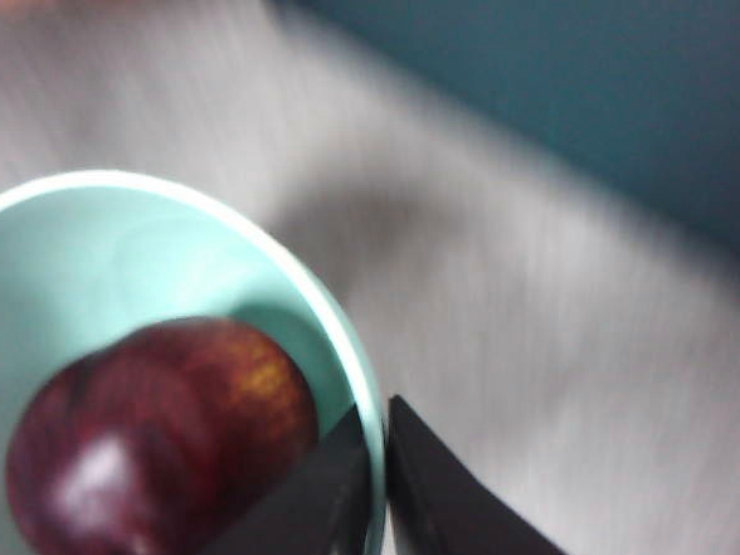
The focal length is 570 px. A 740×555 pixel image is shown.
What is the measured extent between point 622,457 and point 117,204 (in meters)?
0.157

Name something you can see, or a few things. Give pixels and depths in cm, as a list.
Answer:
- dark maroon plum (155, 447): 10.6 cm
- teal bowl (117, 258): 14.8 cm

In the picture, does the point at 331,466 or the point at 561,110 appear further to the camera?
the point at 561,110

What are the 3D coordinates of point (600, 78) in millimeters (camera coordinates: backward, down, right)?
(-178, -62, 72)

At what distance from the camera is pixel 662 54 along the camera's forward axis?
17.4 cm

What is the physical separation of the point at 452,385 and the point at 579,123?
0.093 meters

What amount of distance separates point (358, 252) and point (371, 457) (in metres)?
0.103

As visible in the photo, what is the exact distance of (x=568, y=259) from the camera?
180 mm

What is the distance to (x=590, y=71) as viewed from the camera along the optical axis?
0.179 metres

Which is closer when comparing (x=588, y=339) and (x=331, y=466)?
(x=331, y=466)

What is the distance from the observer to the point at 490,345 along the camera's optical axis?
184 millimetres

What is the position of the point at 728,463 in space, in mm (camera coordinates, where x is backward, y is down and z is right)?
(-166, 55, 105)

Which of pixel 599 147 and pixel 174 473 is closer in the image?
pixel 174 473

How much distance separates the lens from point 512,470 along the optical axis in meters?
0.179

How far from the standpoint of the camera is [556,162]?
0.178 m

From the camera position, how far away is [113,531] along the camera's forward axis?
102 millimetres

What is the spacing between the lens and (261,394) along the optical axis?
0.121 metres

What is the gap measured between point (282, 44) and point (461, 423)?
0.481 feet
